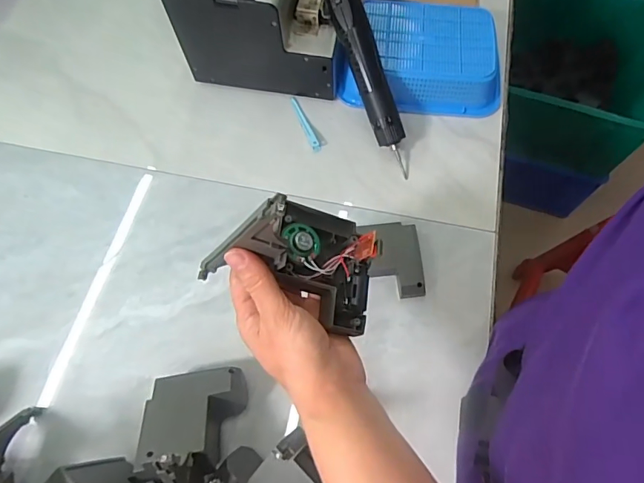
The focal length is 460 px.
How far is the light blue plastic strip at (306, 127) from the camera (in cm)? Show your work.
Edges: (293, 97), (318, 151)
Actual size: about 7.4 cm
Apparent size = sqrt((318 - 293)^2 + (151 - 97)^2) = 60 px
Distance from the camera = focal length * actual size / apparent size = 460 * 7.4 / 60 = 56.7 cm
